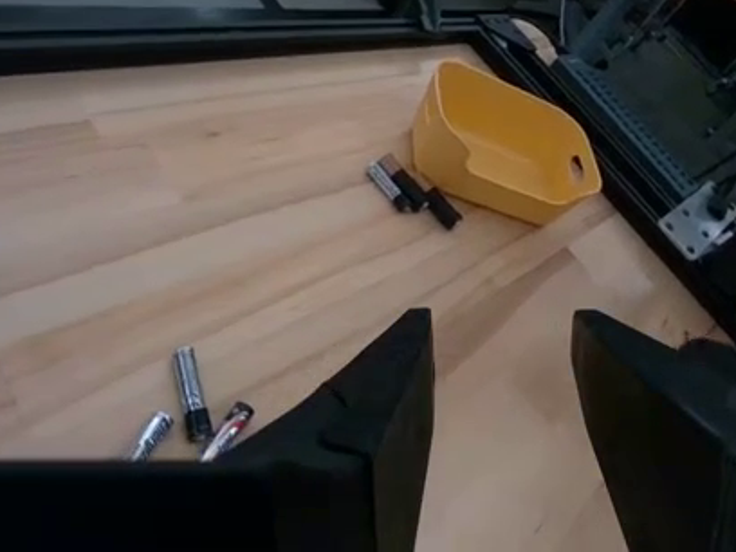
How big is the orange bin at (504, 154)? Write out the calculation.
True size: about 15.6 cm
Opposite edges: (419, 110), (594, 192)
Size in the image = sqrt((594 - 419)^2 + (192 - 110)^2) = 193 px
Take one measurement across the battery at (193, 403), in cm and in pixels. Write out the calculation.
True size: about 4.5 cm
Opposite edges: (182, 346), (201, 440)
Size in the image = sqrt((201 - 182)^2 + (440 - 346)^2) = 96 px
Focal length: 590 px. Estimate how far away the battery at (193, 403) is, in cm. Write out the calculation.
Depth = focal length * true size / size in the image = 590 * 4.5 / 96 = 27.7 cm
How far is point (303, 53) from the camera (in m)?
0.48
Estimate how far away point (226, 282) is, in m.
0.32
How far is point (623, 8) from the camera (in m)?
2.67
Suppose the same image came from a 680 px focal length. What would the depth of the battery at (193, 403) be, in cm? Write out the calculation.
Depth = focal length * true size / size in the image = 680 * 4.5 / 96 = 31.9 cm
